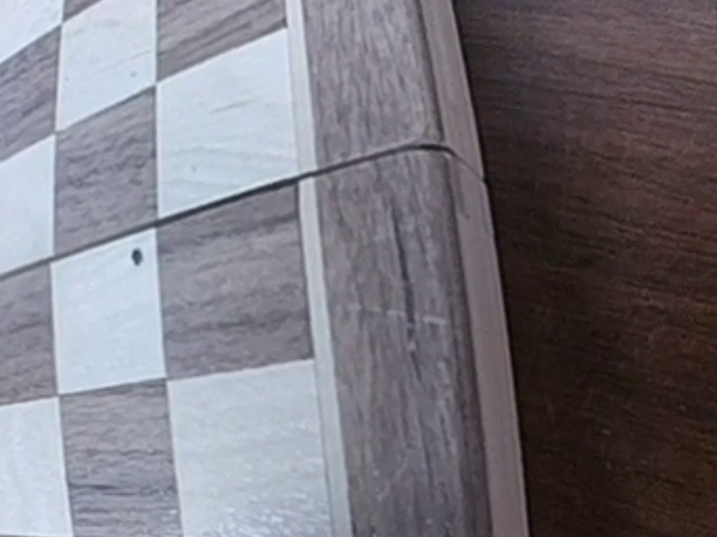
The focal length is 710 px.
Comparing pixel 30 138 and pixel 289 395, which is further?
pixel 30 138

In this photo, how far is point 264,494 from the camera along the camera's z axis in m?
0.11

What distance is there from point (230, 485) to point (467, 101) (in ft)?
0.26

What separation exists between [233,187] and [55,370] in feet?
0.18

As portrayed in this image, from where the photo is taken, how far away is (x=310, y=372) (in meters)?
0.11

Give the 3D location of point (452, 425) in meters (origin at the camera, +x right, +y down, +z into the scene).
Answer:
(0.013, 0.022, 0.097)

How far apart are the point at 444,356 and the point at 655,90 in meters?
0.06

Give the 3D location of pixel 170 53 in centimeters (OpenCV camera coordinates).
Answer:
(-3.7, -4.3, 13.3)

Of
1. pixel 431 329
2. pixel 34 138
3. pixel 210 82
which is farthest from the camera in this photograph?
pixel 34 138

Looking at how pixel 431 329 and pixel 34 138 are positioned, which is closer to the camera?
pixel 431 329

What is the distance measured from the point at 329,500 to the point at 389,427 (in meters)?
0.01

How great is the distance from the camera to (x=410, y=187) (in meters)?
0.11

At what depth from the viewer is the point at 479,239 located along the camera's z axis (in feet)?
0.37

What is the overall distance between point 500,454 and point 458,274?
28 millimetres

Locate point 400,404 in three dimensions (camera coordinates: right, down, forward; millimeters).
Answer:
(6, 19, 101)

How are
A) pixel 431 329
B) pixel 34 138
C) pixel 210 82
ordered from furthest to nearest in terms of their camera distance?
pixel 34 138 > pixel 210 82 > pixel 431 329

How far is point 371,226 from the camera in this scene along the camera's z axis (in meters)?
0.11

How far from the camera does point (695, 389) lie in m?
0.11

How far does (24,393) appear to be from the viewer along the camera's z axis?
138 millimetres

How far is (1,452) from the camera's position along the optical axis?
14.0cm

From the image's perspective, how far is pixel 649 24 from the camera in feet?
0.39

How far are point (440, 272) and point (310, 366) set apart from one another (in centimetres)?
2.5

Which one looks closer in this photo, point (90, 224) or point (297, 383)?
point (297, 383)
